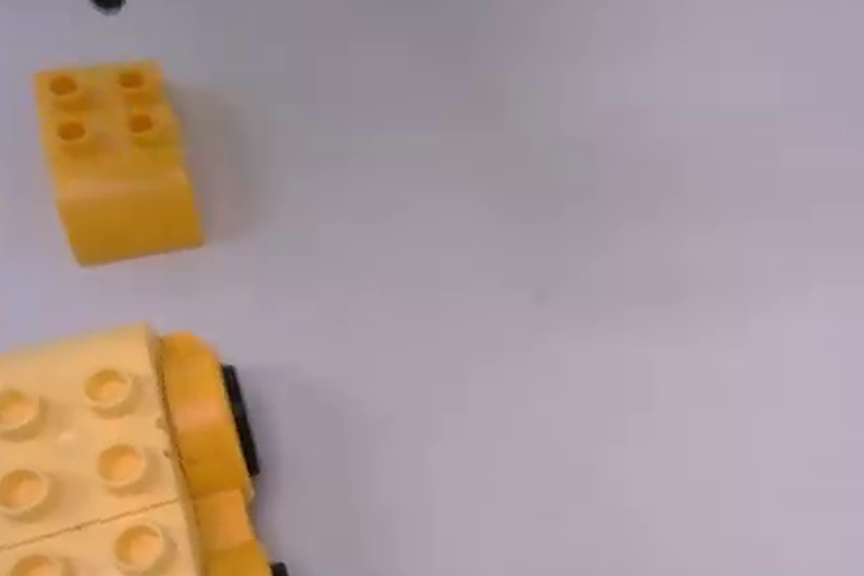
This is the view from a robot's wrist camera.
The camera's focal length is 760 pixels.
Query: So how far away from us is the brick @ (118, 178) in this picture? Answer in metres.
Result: 0.190
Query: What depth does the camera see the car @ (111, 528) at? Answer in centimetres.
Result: 13.3
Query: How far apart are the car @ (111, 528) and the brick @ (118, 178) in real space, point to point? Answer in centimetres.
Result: 9.9
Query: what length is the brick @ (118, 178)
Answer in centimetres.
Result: 5.4
